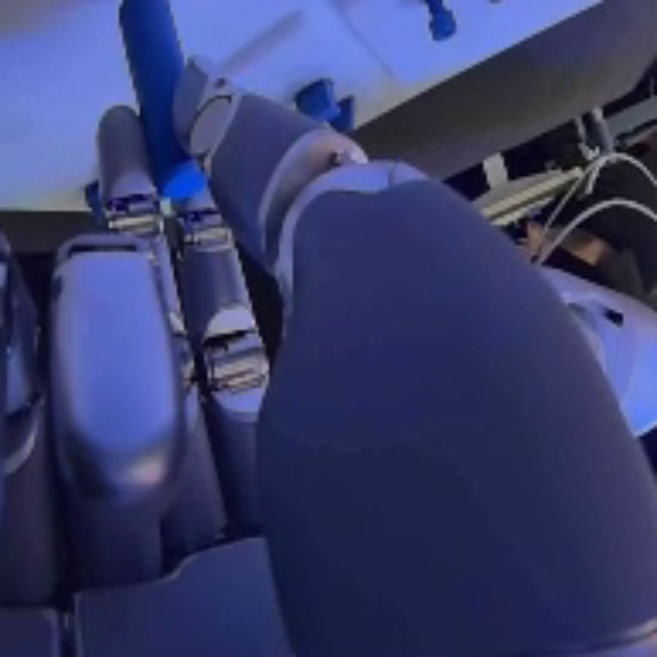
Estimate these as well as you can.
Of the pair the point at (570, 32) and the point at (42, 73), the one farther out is the point at (570, 32).
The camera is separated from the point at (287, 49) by 20.7 cm.
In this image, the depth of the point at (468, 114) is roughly 42.3 cm.
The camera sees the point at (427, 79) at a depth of 30.8 cm.
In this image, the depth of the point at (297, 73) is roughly 23.0 cm.
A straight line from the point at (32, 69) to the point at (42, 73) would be 0.5 cm long.
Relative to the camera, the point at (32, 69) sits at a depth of 14.4 cm.
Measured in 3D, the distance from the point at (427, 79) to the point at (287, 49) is 14.2 cm.
